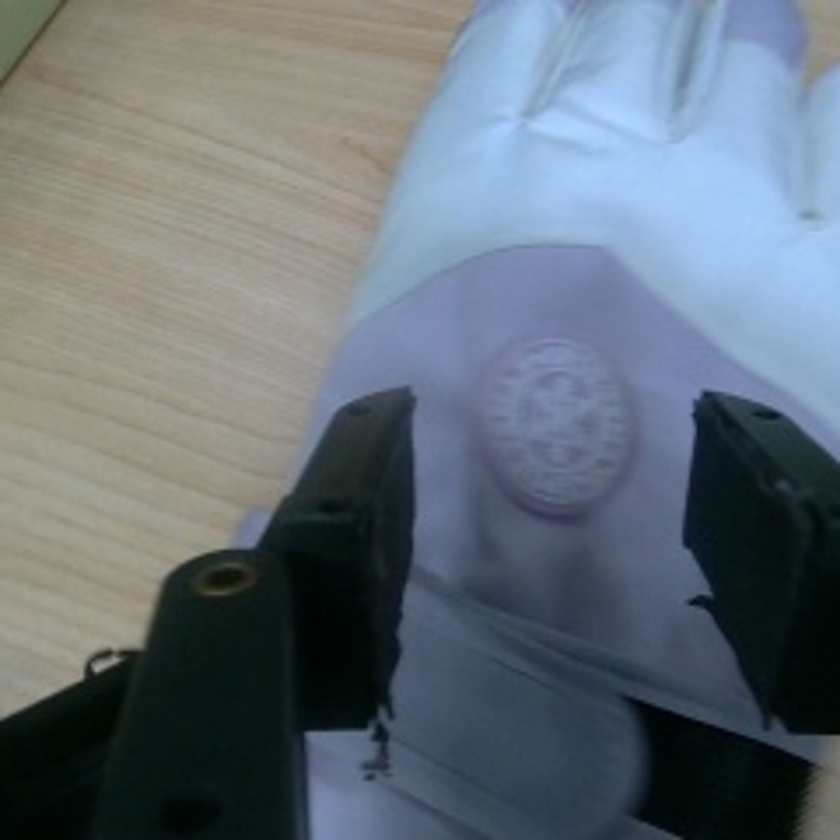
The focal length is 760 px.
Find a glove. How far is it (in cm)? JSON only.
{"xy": [645, 236], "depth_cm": 13.6}
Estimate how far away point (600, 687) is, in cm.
10.6
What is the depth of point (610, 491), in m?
0.125
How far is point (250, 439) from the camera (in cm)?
20.2
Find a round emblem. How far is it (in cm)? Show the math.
Position in the image: (554, 400)
Edge pixels: (556, 341), (556, 512)
Size in pixels = 512 - 341 = 171 px
Physical size: about 2.8 cm
Distance from the camera = focal length * physical size / size in pixels = 760 * 2.8 / 171 = 12.4 cm
